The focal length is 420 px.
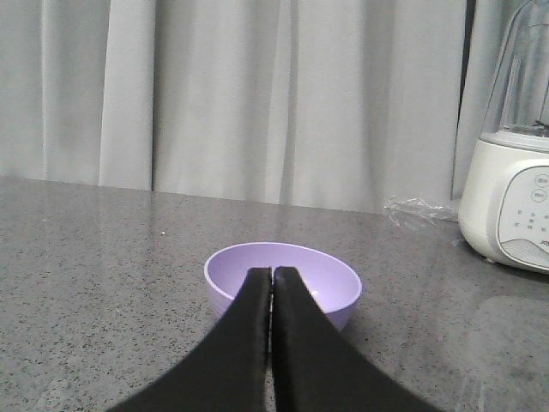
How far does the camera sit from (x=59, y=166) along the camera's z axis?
773mm

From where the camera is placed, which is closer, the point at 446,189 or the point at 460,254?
the point at 460,254

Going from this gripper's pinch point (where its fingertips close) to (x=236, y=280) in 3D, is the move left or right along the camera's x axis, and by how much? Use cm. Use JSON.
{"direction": "left", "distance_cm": 3.5}

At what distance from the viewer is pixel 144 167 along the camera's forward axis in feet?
2.53

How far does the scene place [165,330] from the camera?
36.6 cm

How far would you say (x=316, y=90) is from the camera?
766 mm

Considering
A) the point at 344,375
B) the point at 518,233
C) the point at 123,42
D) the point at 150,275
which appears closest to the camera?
the point at 344,375

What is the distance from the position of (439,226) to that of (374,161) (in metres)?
0.16

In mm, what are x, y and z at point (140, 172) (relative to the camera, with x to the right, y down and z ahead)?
(-243, -36, 775)

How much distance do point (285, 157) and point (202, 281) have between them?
0.38 metres

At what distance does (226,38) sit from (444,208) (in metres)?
0.51

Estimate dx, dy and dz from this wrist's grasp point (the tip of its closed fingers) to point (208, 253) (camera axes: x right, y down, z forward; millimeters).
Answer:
(-82, 47, 416)

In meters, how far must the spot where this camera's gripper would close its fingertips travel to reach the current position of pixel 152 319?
0.29

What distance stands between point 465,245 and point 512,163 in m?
0.17

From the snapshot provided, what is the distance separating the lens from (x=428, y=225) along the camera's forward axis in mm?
759

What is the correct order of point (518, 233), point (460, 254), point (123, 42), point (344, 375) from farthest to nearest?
point (123, 42), point (460, 254), point (518, 233), point (344, 375)

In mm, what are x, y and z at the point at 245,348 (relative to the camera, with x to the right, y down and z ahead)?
(-5, 28, 76)

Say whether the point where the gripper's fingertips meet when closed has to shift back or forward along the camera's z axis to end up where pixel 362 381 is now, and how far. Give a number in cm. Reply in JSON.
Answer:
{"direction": "back", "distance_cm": 5.4}

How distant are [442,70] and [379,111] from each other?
12.4 centimetres

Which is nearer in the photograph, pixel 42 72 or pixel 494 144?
pixel 494 144

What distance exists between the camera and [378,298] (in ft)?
1.53

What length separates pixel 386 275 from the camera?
0.53 m

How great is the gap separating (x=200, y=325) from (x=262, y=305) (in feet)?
1.00

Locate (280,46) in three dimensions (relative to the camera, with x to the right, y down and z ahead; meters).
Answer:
(0.013, -0.258, 0.754)

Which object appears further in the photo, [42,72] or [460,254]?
[42,72]

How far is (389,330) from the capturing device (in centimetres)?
40.6

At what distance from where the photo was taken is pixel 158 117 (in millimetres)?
765
